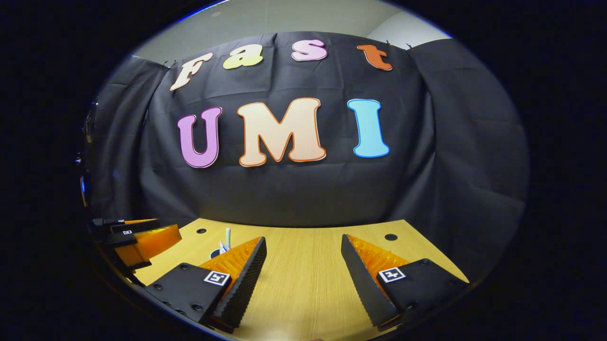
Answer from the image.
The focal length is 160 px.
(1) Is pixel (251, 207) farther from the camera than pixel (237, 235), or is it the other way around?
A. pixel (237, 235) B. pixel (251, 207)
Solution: B
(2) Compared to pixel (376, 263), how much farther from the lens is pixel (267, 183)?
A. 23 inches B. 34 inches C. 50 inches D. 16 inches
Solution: A
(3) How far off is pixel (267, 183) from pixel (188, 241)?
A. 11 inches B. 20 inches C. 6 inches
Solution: B
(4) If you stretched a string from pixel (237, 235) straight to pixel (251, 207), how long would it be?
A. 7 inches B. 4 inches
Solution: A
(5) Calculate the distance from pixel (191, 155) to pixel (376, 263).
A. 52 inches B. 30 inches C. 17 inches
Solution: B
